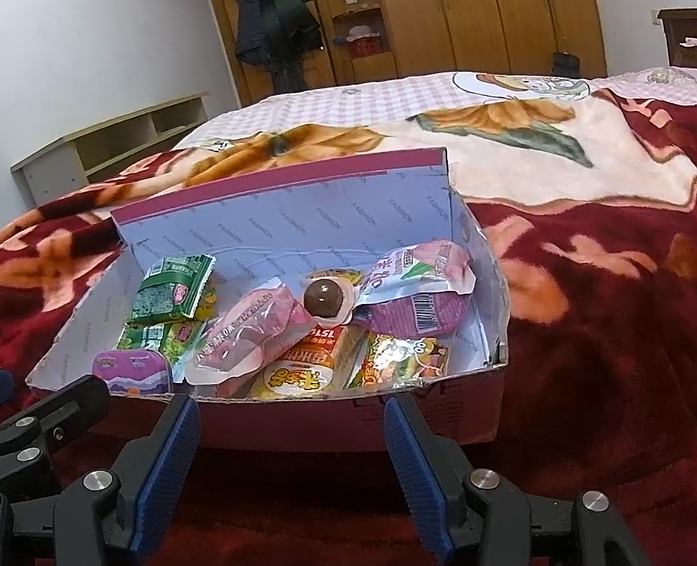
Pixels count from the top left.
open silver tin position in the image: open silver tin not visible
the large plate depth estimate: not in the image
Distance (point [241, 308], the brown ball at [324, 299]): 0.056 m
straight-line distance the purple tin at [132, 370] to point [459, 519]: 0.198 m
